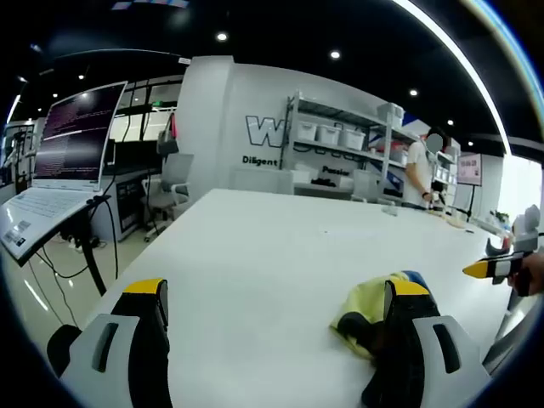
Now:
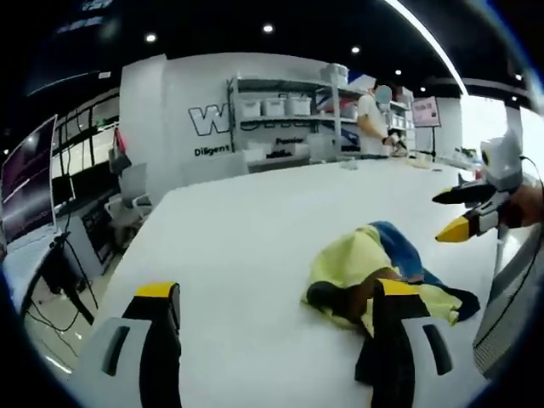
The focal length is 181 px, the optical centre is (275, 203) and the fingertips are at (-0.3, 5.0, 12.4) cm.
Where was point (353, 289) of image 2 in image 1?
[381, 325]
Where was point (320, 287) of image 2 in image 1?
[353, 317]
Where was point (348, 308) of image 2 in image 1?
[371, 341]
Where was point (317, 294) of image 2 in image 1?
[348, 323]
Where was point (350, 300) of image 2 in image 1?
[376, 335]
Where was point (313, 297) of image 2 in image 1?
[342, 325]
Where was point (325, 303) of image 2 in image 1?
[351, 332]
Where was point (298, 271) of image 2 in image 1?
[331, 299]
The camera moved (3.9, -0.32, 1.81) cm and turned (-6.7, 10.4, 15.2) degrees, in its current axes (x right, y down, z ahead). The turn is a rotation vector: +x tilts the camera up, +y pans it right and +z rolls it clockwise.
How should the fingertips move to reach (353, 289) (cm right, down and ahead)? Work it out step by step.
Same point in image 1: (381, 325)
Lens distortion: too large to triangulate
Depth: about 15.4 cm
Right of the camera: about 7.8 cm
Down from the camera: about 8.6 cm
Offset = (right, down, depth) - fingertips = (7.8, 8.6, 15.4) - (-0.3, 5.0, 12.4) = (8.1, 3.6, 3.0) cm
Between the fingers? no
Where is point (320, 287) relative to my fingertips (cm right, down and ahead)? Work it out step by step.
Same point in image 1: (353, 317)
Lens distortion: too large to triangulate
Depth: about 18.0 cm
Right of the camera: about 4.9 cm
Down from the camera: about 9.3 cm
Offset = (right, down, depth) - fingertips = (4.9, 9.3, 18.0) - (-0.3, 5.0, 12.4) = (5.2, 4.3, 5.6) cm
Between the fingers? no
